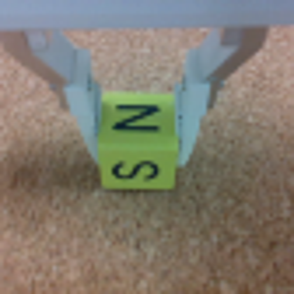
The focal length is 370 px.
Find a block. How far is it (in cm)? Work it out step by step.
Position in the image: (138, 141)
Endpoints: (138, 96), (138, 187)
Size in pixels = 187 - 96 = 91 px
Real size ≈ 4.5 cm
Distance from the camera = focal length × real size / size in pixels = 370 × 4.5 / 91 = 18.3 cm
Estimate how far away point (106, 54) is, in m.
0.251
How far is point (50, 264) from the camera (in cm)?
16.3
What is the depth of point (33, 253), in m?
0.165
